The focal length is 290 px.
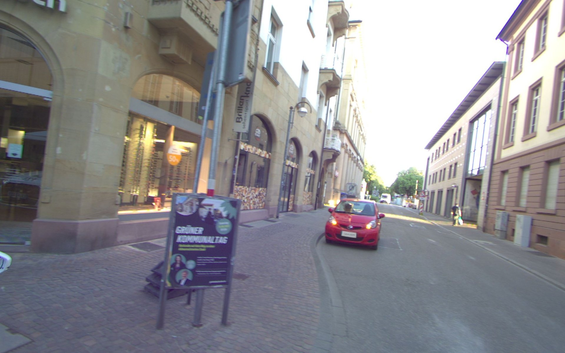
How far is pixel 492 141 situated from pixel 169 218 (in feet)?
76.5

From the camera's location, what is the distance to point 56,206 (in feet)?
14.1

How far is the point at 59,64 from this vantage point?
13.9ft

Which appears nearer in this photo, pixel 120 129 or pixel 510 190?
pixel 120 129

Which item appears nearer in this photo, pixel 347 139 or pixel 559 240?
pixel 559 240

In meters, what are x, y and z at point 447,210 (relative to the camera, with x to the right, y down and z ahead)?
(18.76, 2.88, 33.28)

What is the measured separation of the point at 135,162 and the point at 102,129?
4.73 feet

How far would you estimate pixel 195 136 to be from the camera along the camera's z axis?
8541mm

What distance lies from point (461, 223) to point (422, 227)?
6.23 metres

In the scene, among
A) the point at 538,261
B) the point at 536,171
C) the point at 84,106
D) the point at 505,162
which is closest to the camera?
the point at 84,106

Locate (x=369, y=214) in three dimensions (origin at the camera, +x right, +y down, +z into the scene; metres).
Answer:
(3.05, 1.04, 10.32)

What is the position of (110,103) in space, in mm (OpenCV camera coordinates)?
(-2800, -1260, 4690)

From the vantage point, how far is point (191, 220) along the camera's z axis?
7110 mm

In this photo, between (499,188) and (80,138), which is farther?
(499,188)

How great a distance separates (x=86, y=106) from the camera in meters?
4.38

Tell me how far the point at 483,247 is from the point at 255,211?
10283 mm

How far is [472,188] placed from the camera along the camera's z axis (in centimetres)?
2777

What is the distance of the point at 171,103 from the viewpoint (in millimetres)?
8893

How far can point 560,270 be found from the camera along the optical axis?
9130mm

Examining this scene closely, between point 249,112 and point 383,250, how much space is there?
558 cm

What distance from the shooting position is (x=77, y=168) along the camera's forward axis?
4385 mm

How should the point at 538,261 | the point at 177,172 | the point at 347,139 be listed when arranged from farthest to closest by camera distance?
the point at 347,139, the point at 538,261, the point at 177,172

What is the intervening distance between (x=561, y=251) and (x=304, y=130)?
11942mm
